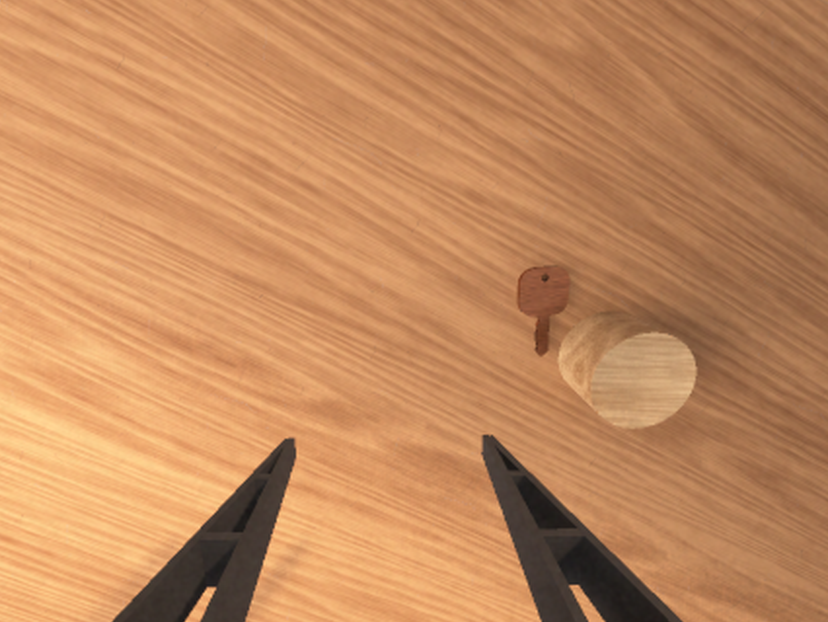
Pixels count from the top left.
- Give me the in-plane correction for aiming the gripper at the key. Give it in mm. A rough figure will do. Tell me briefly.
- Roughly 81 mm to the right and 46 mm up.
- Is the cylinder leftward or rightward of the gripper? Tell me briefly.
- Right, as far as I can tell.
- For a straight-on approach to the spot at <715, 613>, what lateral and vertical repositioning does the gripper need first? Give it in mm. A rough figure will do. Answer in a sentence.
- The move is 232 mm to the right and 182 mm down.
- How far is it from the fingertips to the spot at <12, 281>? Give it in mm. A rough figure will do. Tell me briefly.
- 208 mm in a straight line.
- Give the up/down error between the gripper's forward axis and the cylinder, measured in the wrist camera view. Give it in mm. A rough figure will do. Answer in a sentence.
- Move 19 mm up.
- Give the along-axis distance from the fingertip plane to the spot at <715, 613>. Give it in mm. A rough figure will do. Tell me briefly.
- 86 mm or so.
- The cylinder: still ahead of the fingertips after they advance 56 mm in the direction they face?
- no
